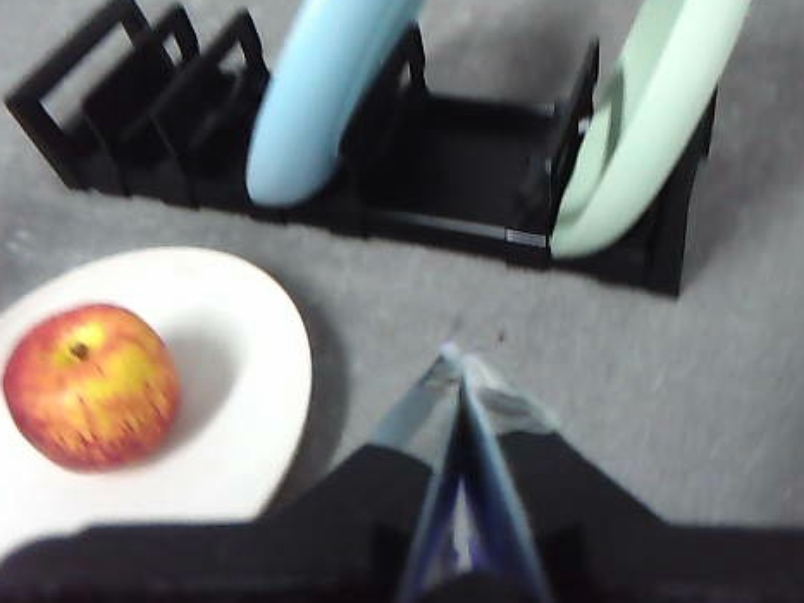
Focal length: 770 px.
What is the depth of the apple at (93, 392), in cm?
35.3
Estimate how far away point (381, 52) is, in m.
0.406
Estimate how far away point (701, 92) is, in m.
0.290
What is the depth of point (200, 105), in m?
0.476
